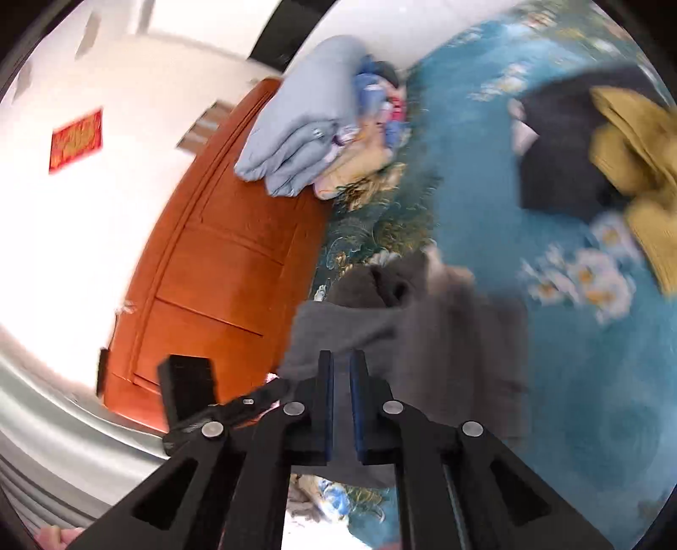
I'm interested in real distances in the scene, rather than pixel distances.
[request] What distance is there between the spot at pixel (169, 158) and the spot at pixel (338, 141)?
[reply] About 78.8 cm, straight-line.
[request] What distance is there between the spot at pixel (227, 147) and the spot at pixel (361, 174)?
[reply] About 56.1 cm, straight-line.
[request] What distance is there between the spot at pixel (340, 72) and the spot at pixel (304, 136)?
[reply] About 26.2 cm, straight-line.
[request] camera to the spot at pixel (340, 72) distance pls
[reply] It's 59.3 cm away.
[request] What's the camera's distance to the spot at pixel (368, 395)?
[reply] Roughly 8.3 cm from the viewpoint.
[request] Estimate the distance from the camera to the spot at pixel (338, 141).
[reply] Approximately 66.7 cm.
